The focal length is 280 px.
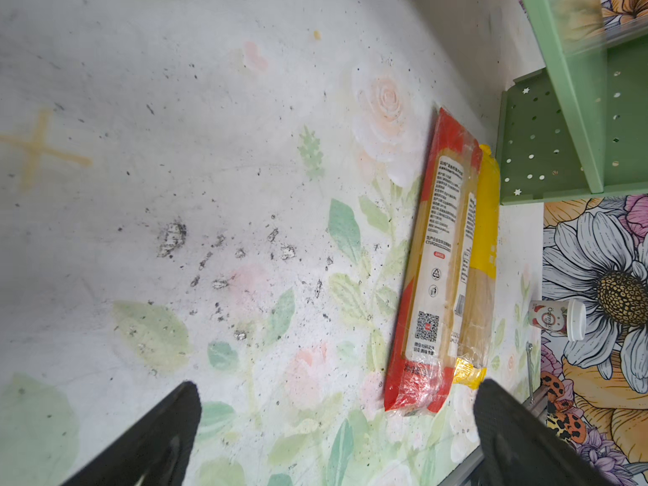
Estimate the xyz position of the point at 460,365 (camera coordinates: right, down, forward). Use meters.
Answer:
(0.145, 0.121, 0.295)

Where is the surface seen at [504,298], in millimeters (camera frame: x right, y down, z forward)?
(304, 87, 461)

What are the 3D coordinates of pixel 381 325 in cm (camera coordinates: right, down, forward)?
(5.3, 7.0, 25.8)

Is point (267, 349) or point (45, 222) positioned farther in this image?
point (267, 349)

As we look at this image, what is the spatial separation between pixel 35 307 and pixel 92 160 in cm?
6.1

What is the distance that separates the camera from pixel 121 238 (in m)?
0.139

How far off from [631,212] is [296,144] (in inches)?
29.38

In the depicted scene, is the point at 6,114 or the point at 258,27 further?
the point at 258,27

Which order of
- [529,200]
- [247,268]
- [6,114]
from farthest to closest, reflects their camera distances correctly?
[529,200], [247,268], [6,114]

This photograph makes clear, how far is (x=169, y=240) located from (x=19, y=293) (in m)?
0.056

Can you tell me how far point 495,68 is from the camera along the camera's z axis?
42.9 cm

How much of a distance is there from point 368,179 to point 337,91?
0.069 metres

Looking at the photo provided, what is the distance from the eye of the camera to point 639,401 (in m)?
0.533

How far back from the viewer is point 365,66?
0.241m

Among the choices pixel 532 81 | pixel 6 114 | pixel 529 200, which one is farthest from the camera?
pixel 532 81

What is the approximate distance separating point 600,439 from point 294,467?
29.58 inches

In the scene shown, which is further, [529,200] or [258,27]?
[529,200]

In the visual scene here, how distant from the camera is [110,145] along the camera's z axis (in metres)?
0.136

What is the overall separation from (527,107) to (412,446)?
1.537 feet

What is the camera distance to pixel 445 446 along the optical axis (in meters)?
0.337

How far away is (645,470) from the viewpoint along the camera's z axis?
0.526 meters

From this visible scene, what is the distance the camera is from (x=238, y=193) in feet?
0.570

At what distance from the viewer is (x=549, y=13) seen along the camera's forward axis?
159mm
